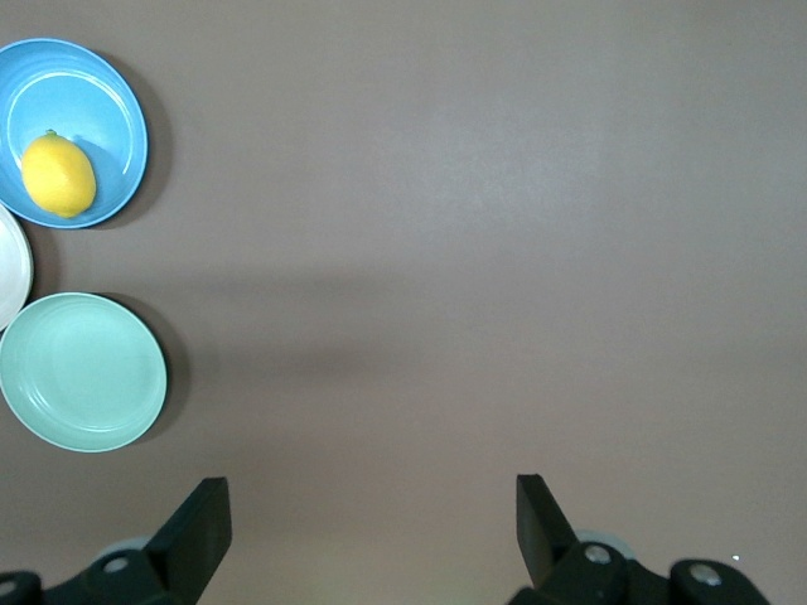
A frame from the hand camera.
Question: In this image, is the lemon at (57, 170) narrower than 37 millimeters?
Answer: No.

